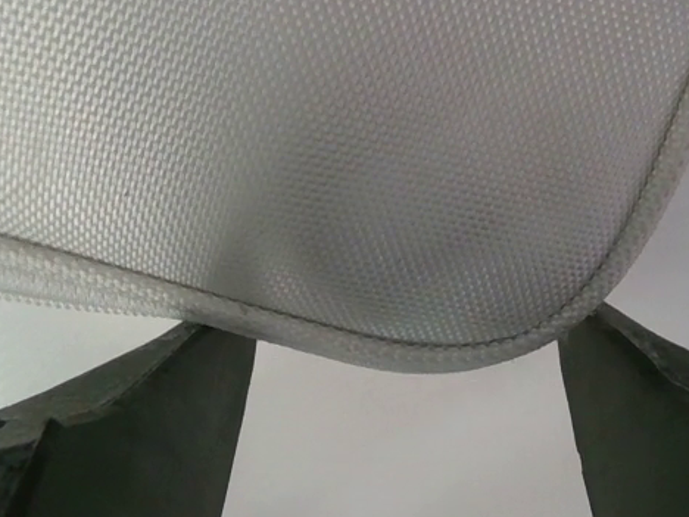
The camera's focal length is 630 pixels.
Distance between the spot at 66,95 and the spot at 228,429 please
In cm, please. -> Close to 7 cm.
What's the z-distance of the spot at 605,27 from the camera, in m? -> Around 0.09 m.
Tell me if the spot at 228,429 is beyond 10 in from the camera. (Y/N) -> N
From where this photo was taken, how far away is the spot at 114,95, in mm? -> 102 mm from the camera.
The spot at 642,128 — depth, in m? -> I'd say 0.10 m.
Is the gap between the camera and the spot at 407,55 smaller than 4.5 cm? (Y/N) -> N
